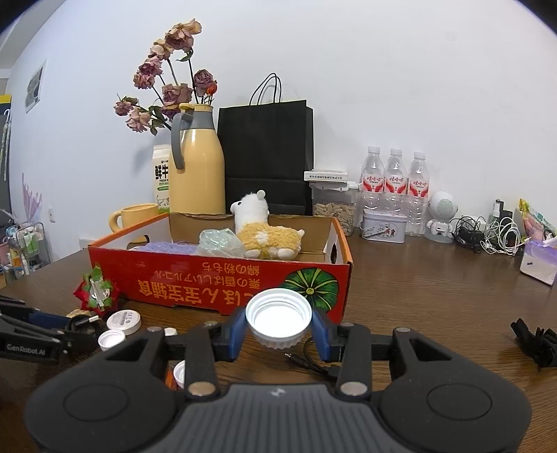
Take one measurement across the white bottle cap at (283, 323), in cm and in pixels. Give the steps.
Physical size ≈ 3.2 cm
Edges: (266, 289), (294, 345)
Size in the image = sqrt((294 - 266)^2 + (345 - 289)^2) = 63 px
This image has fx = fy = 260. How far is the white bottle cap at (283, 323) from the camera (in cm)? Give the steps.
Depth = focal length * physical size / size in the image = 260 * 3.2 / 63 = 13.2 cm
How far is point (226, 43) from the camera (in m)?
0.636
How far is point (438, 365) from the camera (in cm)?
5.9
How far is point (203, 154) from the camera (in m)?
0.532
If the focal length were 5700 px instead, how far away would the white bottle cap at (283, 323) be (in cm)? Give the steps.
Depth = focal length * physical size / size in the image = 5700 * 3.2 / 63 = 289.5 cm
